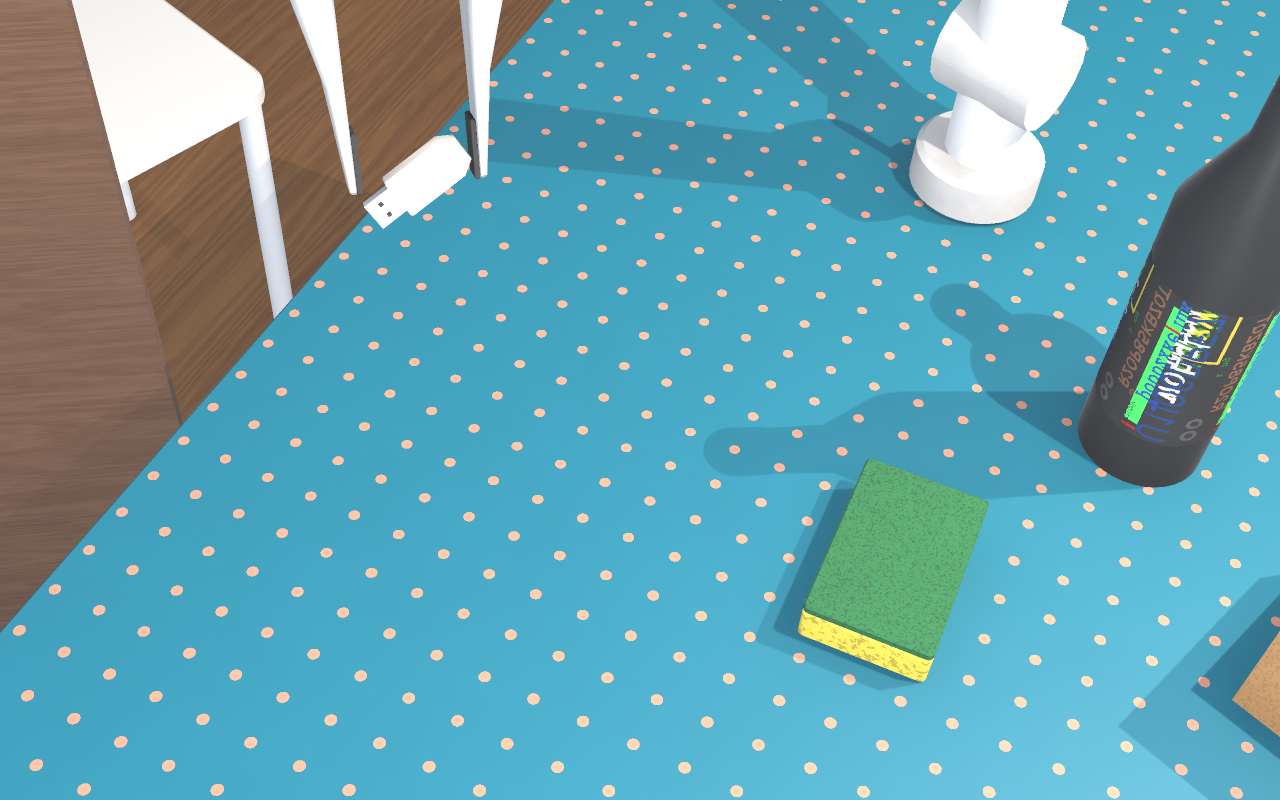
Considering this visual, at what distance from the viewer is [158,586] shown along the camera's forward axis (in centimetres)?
85.6

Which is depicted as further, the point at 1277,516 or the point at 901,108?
the point at 901,108

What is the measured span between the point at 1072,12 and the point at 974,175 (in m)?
0.27

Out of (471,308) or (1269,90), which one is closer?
(471,308)

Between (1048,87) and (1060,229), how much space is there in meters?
0.12

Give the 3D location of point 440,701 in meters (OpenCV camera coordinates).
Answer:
(-0.105, 0.158, 0.820)

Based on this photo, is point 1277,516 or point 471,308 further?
point 471,308

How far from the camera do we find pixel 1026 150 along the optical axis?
3.549 feet

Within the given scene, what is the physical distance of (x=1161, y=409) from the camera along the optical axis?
2.917 feet

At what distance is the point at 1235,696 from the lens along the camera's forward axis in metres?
0.84

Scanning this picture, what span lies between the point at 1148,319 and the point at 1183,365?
32 millimetres

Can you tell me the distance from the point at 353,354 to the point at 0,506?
1.432 feet

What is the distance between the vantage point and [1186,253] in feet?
2.68

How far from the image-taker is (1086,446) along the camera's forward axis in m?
0.95

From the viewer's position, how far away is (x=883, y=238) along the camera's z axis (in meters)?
1.07

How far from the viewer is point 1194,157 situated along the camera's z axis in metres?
1.14

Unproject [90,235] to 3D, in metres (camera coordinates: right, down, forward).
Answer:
(-0.366, -0.109, 1.038)
